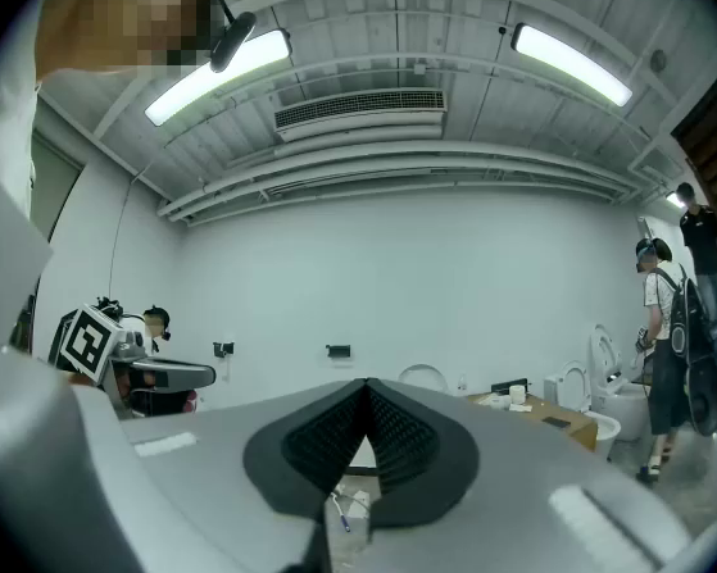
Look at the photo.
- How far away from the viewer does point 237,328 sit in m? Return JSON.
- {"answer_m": 1.6}
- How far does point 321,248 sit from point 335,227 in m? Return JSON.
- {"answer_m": 0.2}
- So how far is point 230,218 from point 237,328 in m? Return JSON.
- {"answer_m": 1.3}
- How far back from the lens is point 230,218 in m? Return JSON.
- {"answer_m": 2.0}
